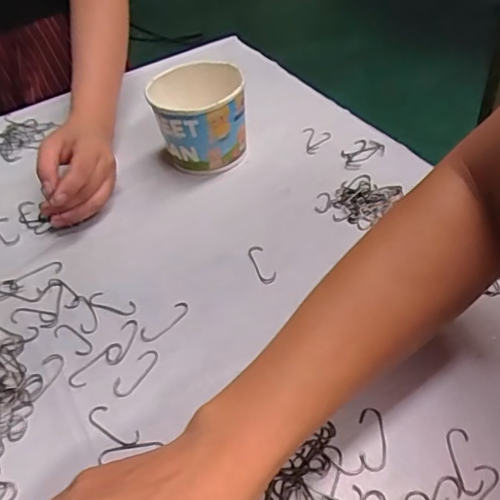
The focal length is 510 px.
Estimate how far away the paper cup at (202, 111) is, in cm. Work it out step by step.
Edges: (195, 62), (195, 174)
Real size ~ 11.1 cm
Size in pixels = 174 - 62 = 112 px
Distance from the camera = focal length * real size / size in pixels = 510 * 11.1 / 112 = 50.5 cm
